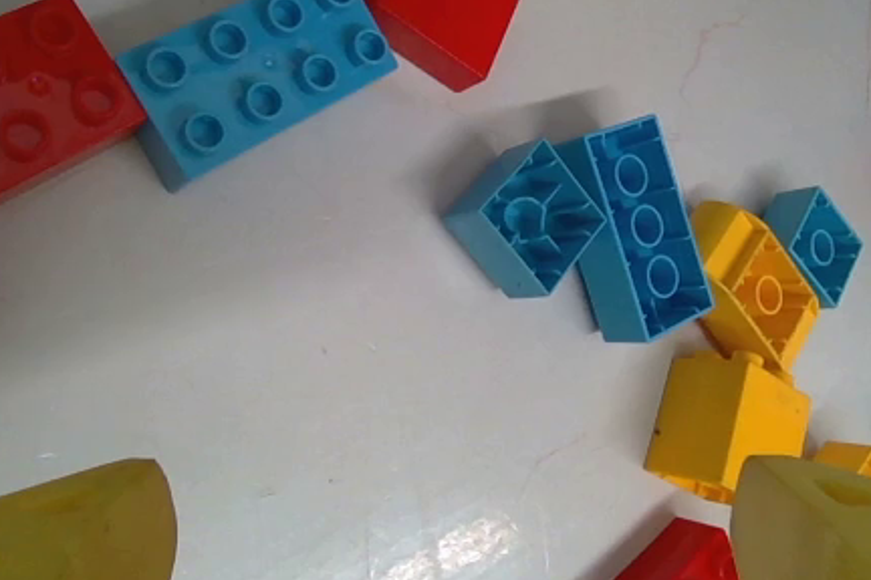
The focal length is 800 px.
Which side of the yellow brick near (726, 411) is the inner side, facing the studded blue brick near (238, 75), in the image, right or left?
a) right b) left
b) left
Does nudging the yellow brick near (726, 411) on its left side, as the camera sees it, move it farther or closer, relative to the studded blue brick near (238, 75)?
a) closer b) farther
b) farther
